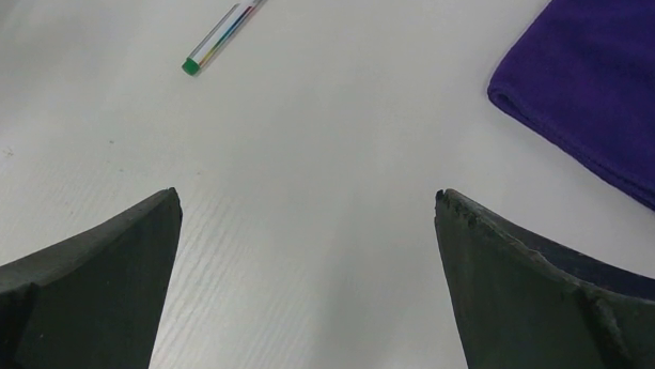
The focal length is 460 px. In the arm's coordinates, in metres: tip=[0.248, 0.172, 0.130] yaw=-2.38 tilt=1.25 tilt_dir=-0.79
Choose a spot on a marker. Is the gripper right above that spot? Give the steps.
Marker: at (217, 37)
Spot straight below the gripper: (320, 252)
Error right in the picture ≈ -0.067 m
Error up in the picture ≈ 0.138 m
Picture right, in the arm's axes = (cos(yaw), sin(yaw)) = (cos(-2.38), sin(-2.38)) = (-0.724, -0.690)
Picture up, in the arm's axes = (-sin(yaw), cos(yaw)) = (0.690, -0.724)
Move = error right × picture right + error up × picture up = -0.067 × (-0.724, -0.690) + 0.138 × (0.690, -0.724) = (0.144, -0.054) m
Goal = tip + move = (0.248, 0.172) + (0.144, -0.054) = (0.392, 0.118) m
Distance to move = √(0.144² + (-0.054)²) = 0.154 m
Lined up (within 0.02 m)? 0.154 ≥ 0.02, so no
